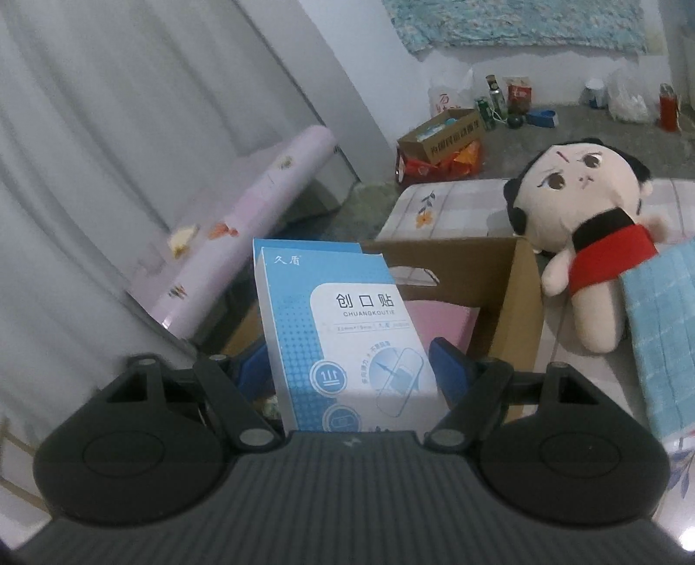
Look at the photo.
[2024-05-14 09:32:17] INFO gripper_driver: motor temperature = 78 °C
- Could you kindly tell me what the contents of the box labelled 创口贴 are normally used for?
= They are adhesive plasters, normally used to cover and protect small cuts and wounds.
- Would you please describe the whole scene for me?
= A black gripper is holding a blue and white box with Chinese writing in front of an open cardboard box. To the right, a plush doll with black hair and a red band lies on a checked cover beside a blue checked cloth. In the background, assorted boxes, bottles and bags sit on the floor near a pale wall.
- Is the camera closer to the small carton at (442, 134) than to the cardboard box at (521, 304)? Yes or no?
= no
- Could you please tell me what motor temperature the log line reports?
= The log line reports a motor temperature of 78 °C.
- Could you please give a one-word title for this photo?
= Gripping
